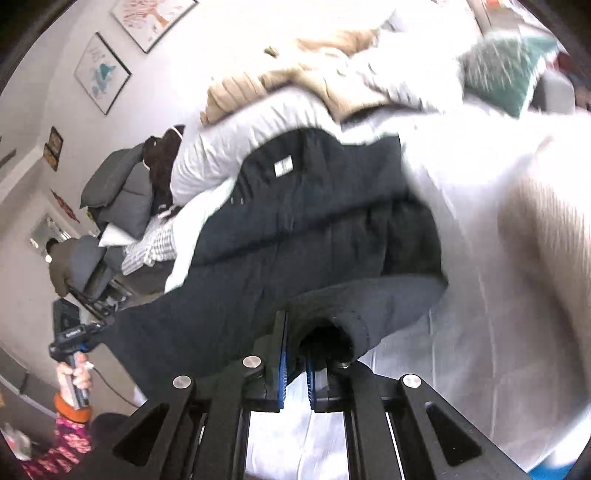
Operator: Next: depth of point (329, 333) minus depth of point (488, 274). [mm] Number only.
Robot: -107
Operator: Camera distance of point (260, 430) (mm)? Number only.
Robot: 256
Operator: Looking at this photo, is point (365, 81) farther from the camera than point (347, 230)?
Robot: Yes
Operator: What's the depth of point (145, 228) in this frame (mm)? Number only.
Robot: 1230
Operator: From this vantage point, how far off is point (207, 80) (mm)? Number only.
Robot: 974
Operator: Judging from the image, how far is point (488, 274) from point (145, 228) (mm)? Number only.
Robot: 1599
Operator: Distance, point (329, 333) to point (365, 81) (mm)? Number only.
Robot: 710
